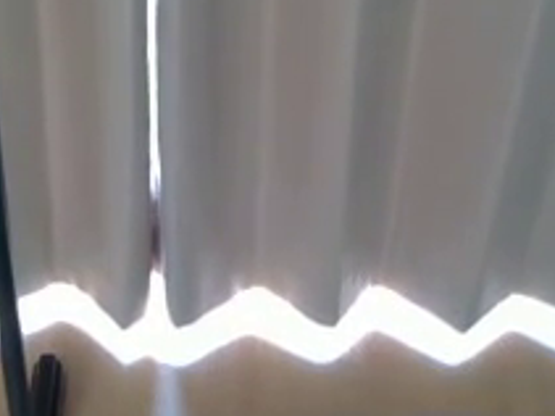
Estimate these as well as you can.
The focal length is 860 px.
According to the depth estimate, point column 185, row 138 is 97.5 centimeters from the camera.
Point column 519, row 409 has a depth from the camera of 109.0 centimeters.
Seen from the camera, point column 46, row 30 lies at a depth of 94.0 centimeters.
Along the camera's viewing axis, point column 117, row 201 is 103.2 centimeters out.
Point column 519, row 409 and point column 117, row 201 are 55.9 centimeters apart.
